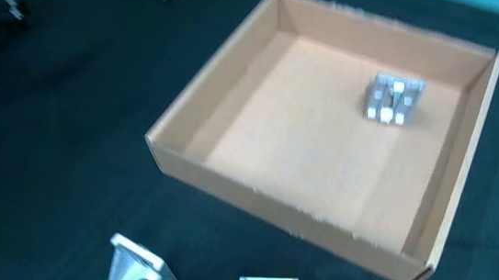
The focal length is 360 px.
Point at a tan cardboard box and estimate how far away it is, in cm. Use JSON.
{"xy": [253, 193], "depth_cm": 23.5}
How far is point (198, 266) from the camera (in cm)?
24.5
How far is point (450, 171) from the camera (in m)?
0.252
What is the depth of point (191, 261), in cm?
24.7
